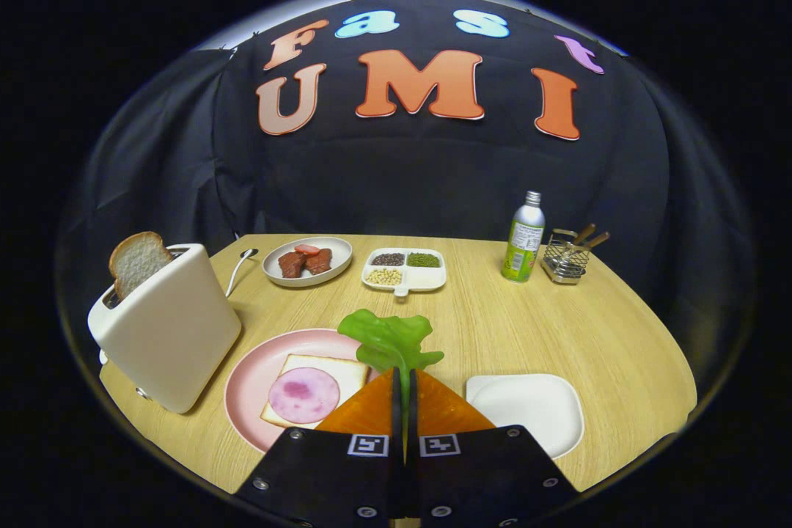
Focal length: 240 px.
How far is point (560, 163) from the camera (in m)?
0.562
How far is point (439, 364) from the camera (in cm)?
29.4
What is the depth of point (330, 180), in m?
0.725
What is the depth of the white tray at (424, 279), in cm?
48.8
